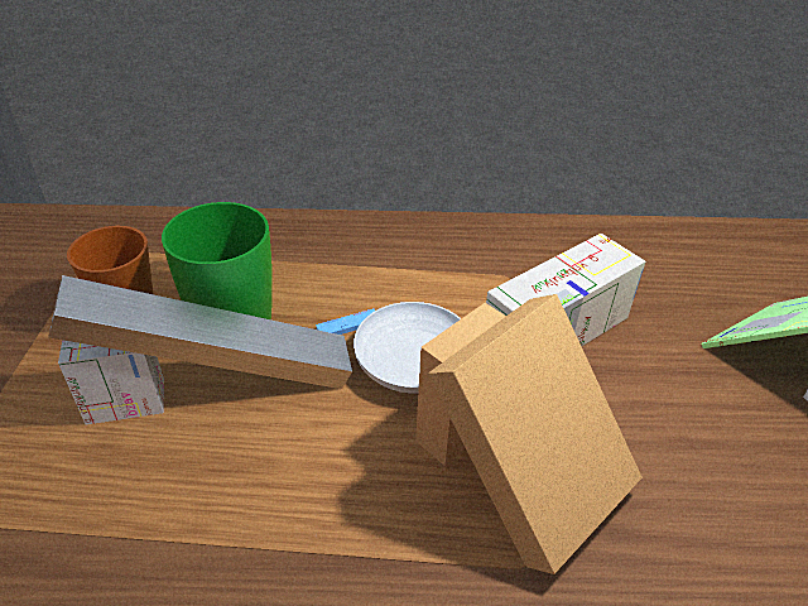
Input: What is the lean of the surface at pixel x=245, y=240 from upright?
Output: around 3 degrees
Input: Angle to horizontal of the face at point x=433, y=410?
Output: around 90 degrees
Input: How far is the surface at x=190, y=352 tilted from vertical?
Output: around 0 degrees
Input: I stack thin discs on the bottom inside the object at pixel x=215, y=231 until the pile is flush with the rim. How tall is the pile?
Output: around 11.0 cm
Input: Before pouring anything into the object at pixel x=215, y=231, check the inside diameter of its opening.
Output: around 9.3 cm
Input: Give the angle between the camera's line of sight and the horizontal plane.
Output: around 42 degrees
